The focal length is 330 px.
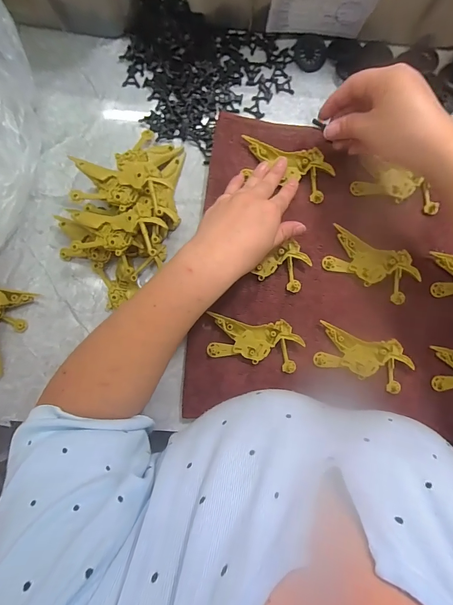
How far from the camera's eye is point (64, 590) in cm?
17.3

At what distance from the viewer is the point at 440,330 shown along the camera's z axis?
35.0 cm

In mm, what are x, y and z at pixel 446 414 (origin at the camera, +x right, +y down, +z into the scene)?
(228, 116, 339)

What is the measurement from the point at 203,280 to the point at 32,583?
219mm

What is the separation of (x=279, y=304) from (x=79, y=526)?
264mm

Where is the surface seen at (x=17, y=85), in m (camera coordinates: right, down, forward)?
(-0.217, -0.225, 0.350)

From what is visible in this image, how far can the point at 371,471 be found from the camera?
0.788ft

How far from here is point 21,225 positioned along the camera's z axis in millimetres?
379

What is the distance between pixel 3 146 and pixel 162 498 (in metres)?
0.385

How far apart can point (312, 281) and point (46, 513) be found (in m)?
0.313

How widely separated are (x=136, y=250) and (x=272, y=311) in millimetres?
166

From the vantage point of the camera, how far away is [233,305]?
37.1cm

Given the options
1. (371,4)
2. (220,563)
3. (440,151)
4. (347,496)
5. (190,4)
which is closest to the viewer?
(220,563)

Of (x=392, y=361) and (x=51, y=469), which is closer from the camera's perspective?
(x=51, y=469)

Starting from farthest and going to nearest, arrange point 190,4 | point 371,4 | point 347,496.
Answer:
1. point 190,4
2. point 371,4
3. point 347,496

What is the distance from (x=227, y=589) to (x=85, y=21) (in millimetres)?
535

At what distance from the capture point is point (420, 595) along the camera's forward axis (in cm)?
17.2

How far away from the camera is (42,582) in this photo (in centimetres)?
17.7

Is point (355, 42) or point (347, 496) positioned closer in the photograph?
point (347, 496)

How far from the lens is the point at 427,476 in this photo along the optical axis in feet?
0.795

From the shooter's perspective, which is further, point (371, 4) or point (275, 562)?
point (371, 4)

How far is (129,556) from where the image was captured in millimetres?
192

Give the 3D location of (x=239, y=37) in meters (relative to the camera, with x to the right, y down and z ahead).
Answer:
(0.015, -0.312, 0.400)
